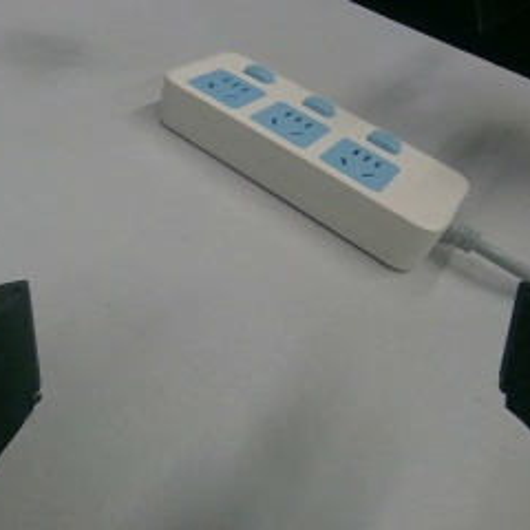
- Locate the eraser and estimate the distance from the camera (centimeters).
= not found
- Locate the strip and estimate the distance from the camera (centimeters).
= <310, 149>, 24 cm
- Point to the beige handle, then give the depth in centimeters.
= no beige handle in view
